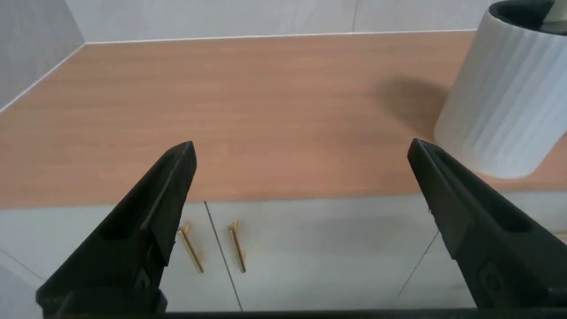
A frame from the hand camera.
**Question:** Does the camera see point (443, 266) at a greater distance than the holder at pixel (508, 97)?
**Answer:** yes

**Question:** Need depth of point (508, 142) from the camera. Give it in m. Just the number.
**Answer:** 0.386

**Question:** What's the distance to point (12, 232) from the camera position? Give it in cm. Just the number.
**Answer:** 46.5

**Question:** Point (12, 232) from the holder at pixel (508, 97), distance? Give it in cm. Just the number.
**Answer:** 75.8

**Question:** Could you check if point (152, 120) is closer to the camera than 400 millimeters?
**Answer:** no

